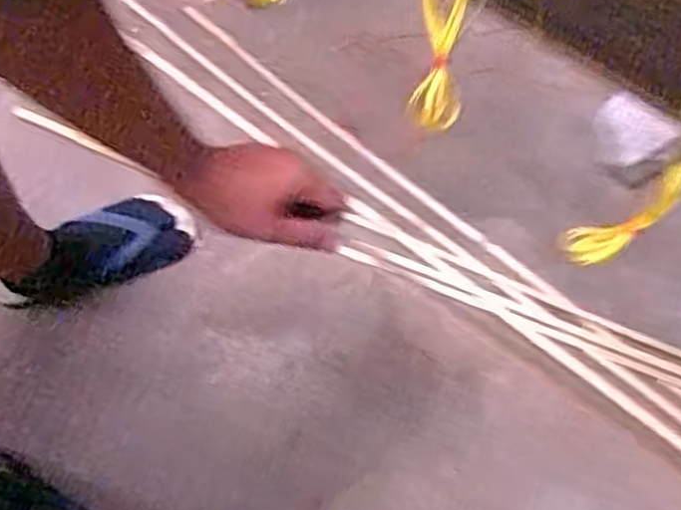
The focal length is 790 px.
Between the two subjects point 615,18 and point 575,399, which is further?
point 575,399

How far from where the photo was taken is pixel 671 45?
46.4cm

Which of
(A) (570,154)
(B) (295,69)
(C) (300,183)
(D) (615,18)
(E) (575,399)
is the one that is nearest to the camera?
(D) (615,18)

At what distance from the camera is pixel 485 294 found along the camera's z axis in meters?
1.031

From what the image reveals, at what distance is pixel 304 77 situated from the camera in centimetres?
121.5

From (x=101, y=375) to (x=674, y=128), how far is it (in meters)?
0.795

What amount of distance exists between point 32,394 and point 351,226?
456mm

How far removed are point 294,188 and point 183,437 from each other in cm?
52.6

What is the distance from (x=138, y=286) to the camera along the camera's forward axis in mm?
1104

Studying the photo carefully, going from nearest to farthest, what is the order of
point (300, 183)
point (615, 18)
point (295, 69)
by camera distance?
point (615, 18) → point (300, 183) → point (295, 69)

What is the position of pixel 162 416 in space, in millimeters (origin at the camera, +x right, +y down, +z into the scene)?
(-225, 206, 1058)

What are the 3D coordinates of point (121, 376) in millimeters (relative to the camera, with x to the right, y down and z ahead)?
(-279, 155, 1073)

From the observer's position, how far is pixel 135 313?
109.6 centimetres

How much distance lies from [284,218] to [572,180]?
0.596 meters

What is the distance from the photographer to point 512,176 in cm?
111.2

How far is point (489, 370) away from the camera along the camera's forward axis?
100.3 cm

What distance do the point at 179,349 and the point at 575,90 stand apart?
0.653m

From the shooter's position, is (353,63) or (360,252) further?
(353,63)

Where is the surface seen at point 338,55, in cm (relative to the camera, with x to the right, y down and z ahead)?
(-0.2, -30.5, 120.3)

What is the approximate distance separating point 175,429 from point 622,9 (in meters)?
0.791

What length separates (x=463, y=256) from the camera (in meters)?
1.053

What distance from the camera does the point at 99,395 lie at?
1070 millimetres

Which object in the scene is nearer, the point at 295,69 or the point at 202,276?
the point at 202,276
